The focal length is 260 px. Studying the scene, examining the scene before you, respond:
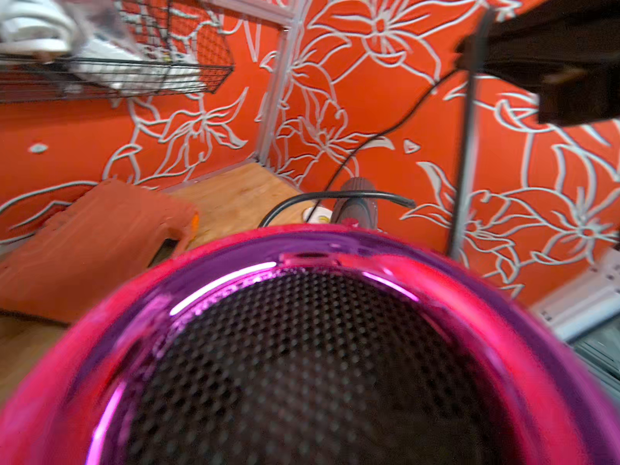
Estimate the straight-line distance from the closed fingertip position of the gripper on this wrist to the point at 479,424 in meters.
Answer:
0.055

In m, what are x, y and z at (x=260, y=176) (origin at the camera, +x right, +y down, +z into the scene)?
(-0.157, -0.168, 0.822)

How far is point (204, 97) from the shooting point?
604mm

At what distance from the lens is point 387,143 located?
724mm

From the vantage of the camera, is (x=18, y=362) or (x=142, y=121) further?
(x=142, y=121)

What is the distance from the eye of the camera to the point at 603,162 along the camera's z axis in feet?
1.775

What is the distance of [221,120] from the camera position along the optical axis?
69.1 centimetres

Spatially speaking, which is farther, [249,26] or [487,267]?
[487,267]

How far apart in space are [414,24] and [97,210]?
0.751 meters

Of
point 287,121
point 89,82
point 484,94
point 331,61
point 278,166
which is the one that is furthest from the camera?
point 278,166

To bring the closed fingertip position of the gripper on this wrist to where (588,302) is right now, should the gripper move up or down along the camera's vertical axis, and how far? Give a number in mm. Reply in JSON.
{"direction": "down", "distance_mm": 50}

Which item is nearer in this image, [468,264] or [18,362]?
[18,362]

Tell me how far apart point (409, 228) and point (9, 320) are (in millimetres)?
842

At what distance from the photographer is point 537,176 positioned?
601mm

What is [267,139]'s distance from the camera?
0.891 metres

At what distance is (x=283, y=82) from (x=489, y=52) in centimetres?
73.1

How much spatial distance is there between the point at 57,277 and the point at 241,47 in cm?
57.7

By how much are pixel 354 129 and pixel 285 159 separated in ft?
0.892

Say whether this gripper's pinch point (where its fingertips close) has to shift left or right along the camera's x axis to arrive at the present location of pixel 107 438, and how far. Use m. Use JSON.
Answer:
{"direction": "left", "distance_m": 0.039}

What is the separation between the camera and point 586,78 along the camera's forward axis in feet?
0.549

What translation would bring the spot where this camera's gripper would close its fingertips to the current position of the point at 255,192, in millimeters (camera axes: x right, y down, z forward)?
(-157, -158, 654)

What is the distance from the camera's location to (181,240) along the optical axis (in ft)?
1.553

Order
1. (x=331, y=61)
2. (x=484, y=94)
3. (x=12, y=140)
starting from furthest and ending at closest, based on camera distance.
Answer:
(x=331, y=61), (x=484, y=94), (x=12, y=140)

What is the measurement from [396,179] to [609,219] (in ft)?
1.494

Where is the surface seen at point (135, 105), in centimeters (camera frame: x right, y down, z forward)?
(-32.8, -22.4, 47.9)

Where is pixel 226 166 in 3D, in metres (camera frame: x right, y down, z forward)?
(-0.264, -0.197, 0.813)

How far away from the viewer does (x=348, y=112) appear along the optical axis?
0.741m
